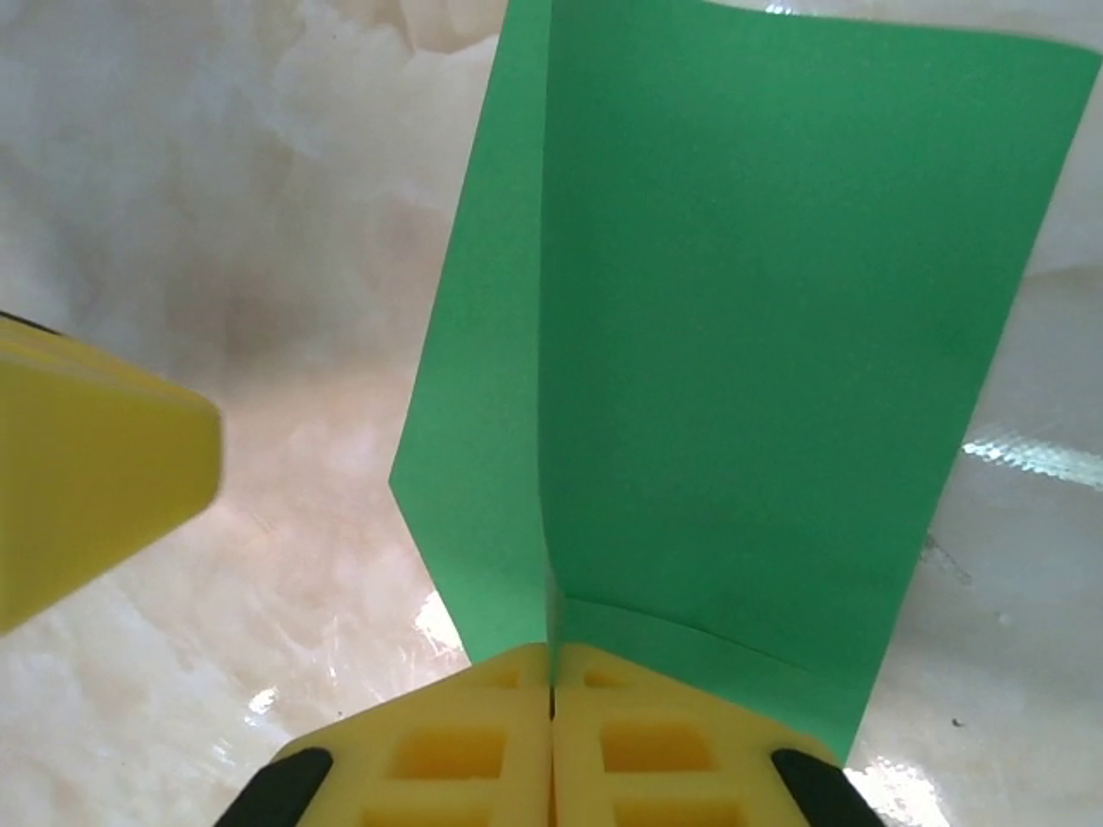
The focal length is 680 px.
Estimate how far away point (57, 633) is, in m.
0.175
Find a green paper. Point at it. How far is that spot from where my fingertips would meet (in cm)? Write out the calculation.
Where the fingertips would meet: pixel (556, 676), depth ≈ 9.3 cm
Green paper: pixel (764, 274), depth ≈ 11.3 cm
Forward = object depth - fingertip depth = 11.3 - 9.3 = 2.0 cm
Right of the fingertips ≈ 3.5 cm
Down from the fingertips ≈ -6.0 cm
Total distance = √(forward² + right² + down²) = √(2.0² + 3.5² + (-6.0)²) = 7.2 cm
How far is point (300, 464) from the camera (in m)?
0.147
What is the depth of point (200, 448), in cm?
9.5
